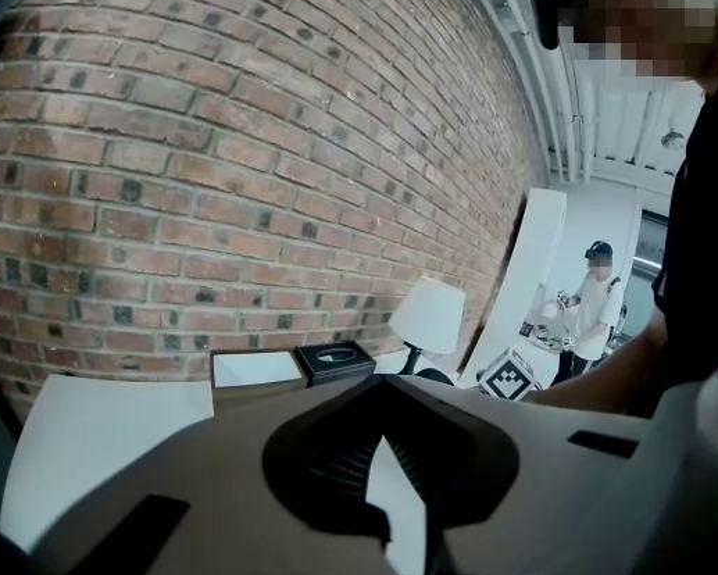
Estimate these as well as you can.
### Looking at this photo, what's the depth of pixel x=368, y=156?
Around 0.479 m

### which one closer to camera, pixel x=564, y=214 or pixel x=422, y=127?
Pixel x=422, y=127

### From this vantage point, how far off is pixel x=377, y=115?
Around 0.439 m

